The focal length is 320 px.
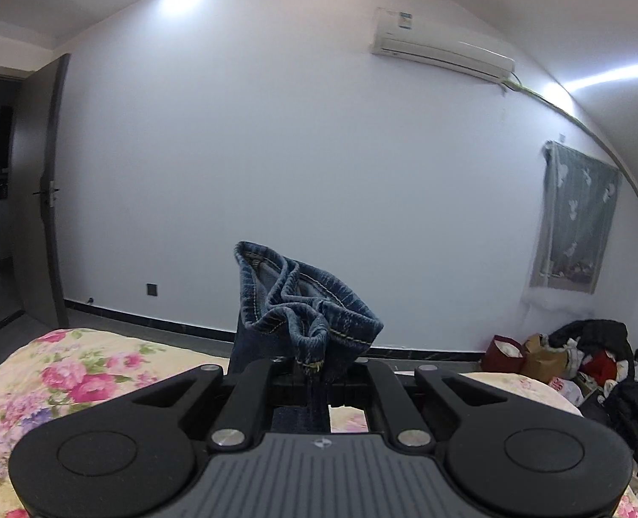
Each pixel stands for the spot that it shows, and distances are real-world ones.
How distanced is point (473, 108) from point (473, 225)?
0.736m

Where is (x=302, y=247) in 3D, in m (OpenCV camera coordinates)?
(-0.095, -0.064, 1.829)

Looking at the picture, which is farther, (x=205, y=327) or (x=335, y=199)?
(x=205, y=327)

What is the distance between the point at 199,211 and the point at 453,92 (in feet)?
5.587

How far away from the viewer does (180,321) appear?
6.571 feet

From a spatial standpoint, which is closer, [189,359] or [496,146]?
[189,359]

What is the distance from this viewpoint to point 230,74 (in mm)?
1611

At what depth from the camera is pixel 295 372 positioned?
0.101 meters

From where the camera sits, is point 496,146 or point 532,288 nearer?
point 496,146

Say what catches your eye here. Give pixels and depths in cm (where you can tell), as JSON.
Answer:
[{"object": "dark door", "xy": [39, 191]}, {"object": "air conditioner", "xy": [443, 42], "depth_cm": 138.7}, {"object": "curtained window", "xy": [575, 216]}, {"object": "bed", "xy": [65, 377], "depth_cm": 58.7}, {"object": "bunched leg hems", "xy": [302, 305]}]

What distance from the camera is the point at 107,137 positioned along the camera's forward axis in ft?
5.573

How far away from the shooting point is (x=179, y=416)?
2.46 inches

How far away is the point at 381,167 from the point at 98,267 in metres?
2.068

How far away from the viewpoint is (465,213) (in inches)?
69.31

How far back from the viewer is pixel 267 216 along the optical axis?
1.798m

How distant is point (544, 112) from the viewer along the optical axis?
158.2cm

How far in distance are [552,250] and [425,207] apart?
3.506 ft

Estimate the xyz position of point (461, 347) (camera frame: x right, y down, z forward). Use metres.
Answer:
(0.987, 0.607, 1.973)
